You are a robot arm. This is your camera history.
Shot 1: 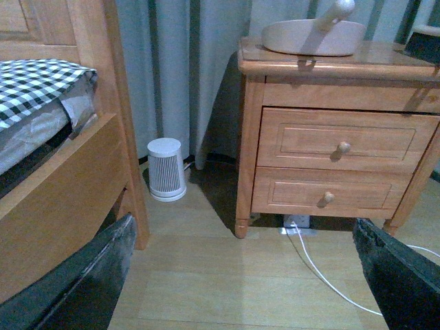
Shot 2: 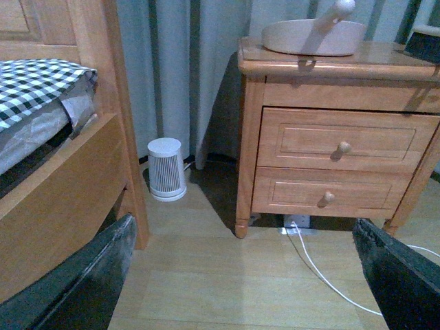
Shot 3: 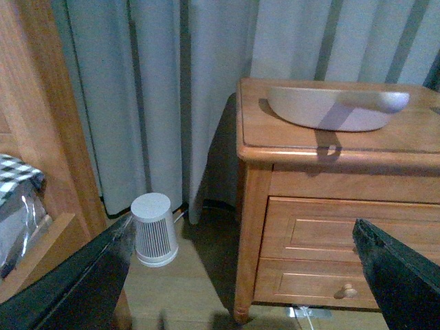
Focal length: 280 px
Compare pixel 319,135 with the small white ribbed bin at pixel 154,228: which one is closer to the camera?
Pixel 319,135

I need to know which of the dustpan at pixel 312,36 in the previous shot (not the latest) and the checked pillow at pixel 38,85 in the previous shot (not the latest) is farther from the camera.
The dustpan

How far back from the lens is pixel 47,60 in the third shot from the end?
About 48.1 cm

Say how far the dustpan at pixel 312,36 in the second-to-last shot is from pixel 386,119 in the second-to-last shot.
About 24.1 cm

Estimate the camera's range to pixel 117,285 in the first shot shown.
About 9.2 cm

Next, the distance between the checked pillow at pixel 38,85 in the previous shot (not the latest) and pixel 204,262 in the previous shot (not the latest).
About 55.4 cm

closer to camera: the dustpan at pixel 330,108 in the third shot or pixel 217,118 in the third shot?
The dustpan at pixel 330,108 in the third shot

